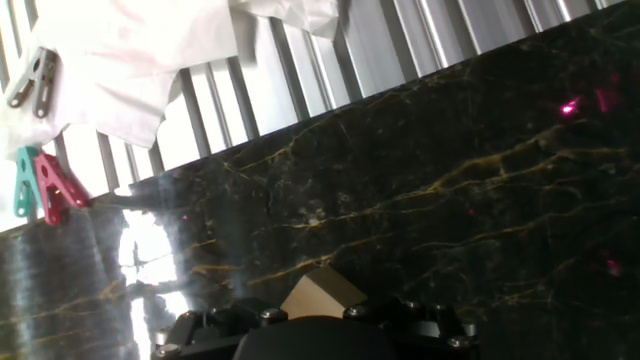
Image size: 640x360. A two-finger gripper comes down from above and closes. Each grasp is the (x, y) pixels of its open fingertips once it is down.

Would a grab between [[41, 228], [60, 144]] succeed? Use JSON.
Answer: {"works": true}

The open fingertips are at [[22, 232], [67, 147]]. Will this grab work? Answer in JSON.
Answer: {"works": true}

